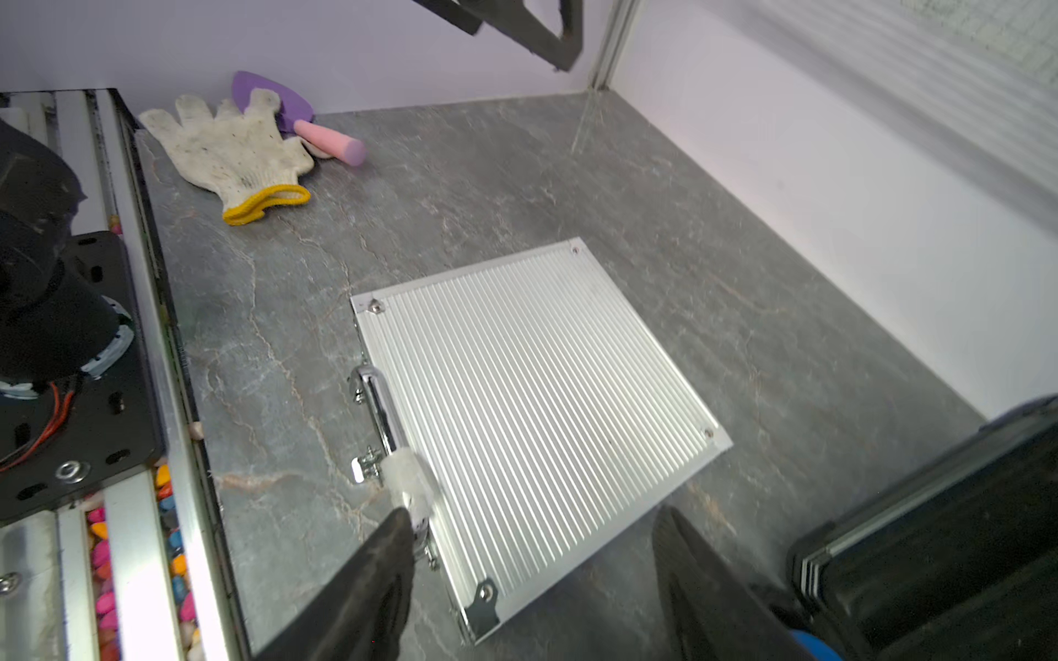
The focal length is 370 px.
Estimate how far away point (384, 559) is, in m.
0.077
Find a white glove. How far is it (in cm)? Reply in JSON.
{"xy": [229, 149], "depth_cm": 37.4}
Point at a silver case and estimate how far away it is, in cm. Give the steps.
Pixel: (532, 401)
Opposite edges: (406, 282), (603, 546)
Apparent size = √((603 − 406)² + (546 − 282)²) = 329 px
Real size ≈ 26.3 cm
Distance = focal length × real size / apparent size = 370 × 26.3 / 329 = 29.6 cm
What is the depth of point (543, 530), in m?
0.260
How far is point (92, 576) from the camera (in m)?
0.197
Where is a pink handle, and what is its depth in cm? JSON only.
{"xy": [321, 137], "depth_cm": 39.2}
